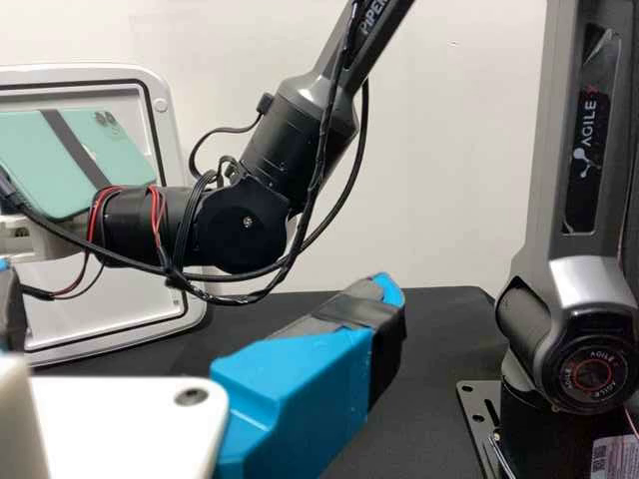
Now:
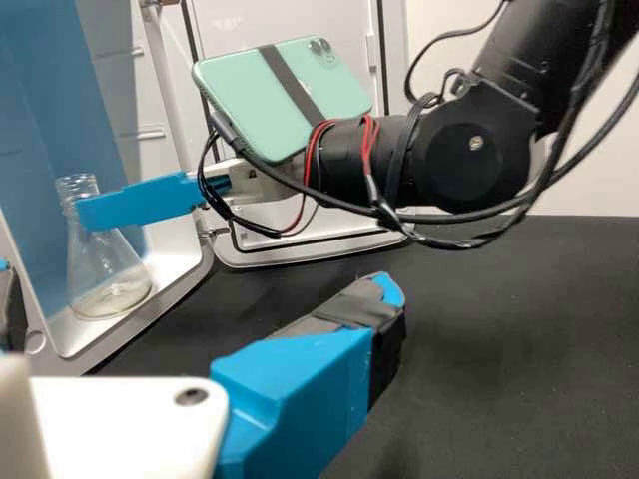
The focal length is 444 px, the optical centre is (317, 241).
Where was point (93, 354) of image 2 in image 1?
out of view
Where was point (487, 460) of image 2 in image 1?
out of view
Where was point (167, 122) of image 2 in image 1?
out of view
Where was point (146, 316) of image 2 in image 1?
out of view
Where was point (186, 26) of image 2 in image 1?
out of view
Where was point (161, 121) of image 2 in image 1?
out of view
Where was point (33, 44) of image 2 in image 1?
out of view
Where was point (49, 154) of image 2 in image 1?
out of view
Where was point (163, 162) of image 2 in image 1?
out of view
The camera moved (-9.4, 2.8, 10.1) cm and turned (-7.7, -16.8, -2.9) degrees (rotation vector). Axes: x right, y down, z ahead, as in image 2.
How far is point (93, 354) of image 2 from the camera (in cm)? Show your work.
Same point in image 1: out of view, so can't triangulate
Depth ~ 41.1 cm
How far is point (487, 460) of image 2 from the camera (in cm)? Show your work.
Same point in image 1: out of view, so can't triangulate
Depth ~ 27.5 cm
